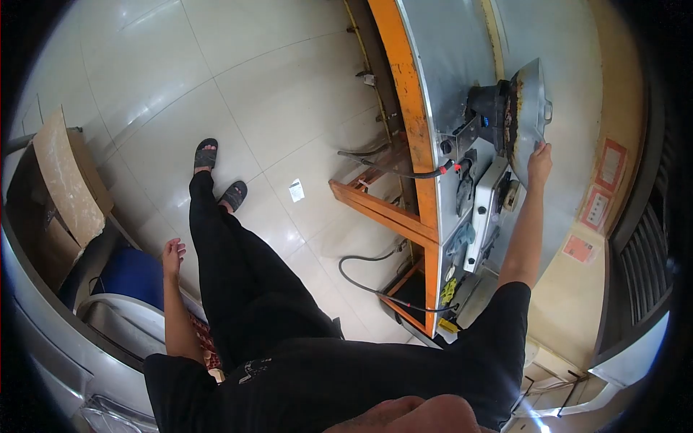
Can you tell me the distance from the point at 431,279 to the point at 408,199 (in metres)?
1.03

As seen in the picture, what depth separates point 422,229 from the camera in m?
0.94

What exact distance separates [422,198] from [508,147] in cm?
39.2

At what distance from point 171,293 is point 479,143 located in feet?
4.10

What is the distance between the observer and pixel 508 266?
1.064 feet

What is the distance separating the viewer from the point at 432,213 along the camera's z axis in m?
0.82

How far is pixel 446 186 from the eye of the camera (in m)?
0.75

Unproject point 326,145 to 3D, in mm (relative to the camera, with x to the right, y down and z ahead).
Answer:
(-93, -431, 1350)

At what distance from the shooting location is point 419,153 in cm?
67.8

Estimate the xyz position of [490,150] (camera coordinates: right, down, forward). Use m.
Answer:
(0.799, -0.345, 0.963)

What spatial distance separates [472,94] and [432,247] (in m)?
0.71

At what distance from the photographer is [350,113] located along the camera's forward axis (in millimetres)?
1357

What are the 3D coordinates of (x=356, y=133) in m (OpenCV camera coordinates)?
(0.101, -0.545, 1.433)

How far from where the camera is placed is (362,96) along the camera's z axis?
135.2 centimetres

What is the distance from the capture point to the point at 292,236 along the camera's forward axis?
1.43 meters

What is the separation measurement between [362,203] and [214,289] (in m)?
0.92

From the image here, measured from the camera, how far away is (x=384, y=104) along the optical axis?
1484 millimetres
